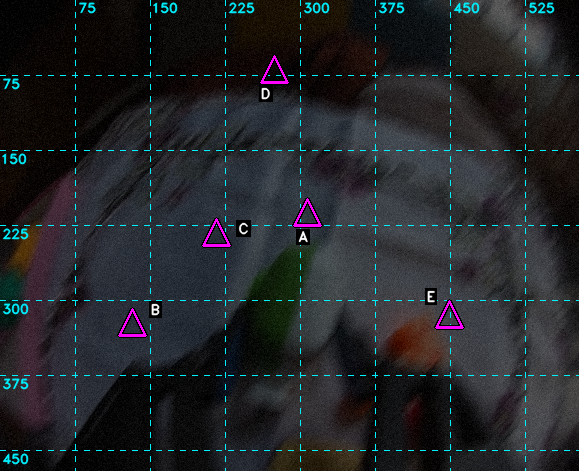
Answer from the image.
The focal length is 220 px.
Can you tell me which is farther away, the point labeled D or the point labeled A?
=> the point labeled D
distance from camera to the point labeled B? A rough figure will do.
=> 12 cm
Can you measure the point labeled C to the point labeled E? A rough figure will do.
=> 18 cm
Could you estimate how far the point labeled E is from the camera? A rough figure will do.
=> 13 cm
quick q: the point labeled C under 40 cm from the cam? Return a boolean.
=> true
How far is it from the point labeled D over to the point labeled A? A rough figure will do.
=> 45 cm
